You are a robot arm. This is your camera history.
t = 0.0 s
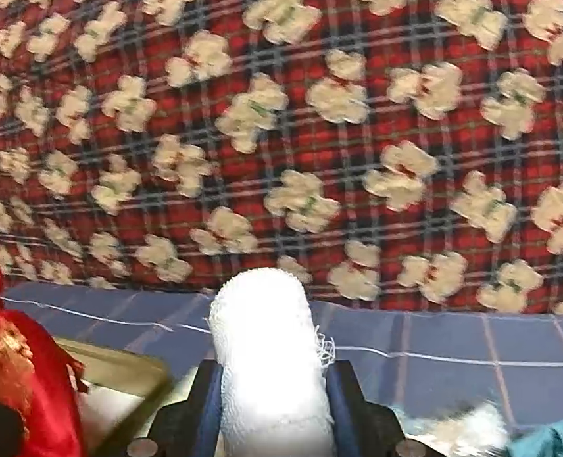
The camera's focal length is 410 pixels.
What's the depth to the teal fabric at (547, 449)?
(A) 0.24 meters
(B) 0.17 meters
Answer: (B) 0.17 meters
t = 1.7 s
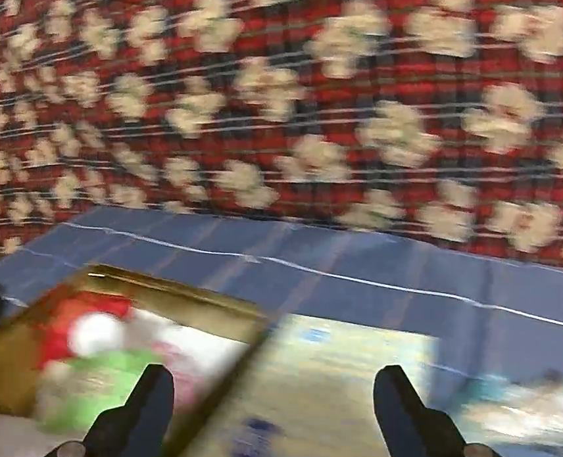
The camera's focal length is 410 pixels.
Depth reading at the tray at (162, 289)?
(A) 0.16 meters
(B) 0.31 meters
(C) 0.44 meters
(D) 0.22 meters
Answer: (B) 0.31 meters
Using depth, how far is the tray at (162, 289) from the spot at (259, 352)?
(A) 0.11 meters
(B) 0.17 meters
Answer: (A) 0.11 meters
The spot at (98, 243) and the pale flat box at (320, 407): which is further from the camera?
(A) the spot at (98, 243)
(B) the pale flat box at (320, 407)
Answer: (A) the spot at (98, 243)
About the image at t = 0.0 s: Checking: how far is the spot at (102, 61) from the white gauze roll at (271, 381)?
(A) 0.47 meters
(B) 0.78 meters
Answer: (A) 0.47 meters
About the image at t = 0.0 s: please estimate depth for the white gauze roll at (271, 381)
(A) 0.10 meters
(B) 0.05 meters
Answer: (A) 0.10 meters
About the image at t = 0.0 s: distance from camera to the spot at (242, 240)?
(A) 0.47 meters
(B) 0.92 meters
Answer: (A) 0.47 meters
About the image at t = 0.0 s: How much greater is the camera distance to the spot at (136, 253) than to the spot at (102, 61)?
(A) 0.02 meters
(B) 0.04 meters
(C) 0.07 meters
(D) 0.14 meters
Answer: (C) 0.07 meters
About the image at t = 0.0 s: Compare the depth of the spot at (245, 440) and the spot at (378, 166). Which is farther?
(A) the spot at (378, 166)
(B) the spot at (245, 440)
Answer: (A) the spot at (378, 166)
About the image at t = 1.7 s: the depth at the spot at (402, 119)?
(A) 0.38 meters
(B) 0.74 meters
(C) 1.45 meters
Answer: (A) 0.38 meters
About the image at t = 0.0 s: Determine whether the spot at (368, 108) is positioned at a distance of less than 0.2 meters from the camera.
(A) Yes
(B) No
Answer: (B) No
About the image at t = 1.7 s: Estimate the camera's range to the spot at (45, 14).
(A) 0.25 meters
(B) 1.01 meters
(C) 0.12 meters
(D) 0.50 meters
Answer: (D) 0.50 meters
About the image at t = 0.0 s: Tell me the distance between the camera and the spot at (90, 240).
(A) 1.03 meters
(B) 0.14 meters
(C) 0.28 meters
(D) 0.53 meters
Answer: (D) 0.53 meters
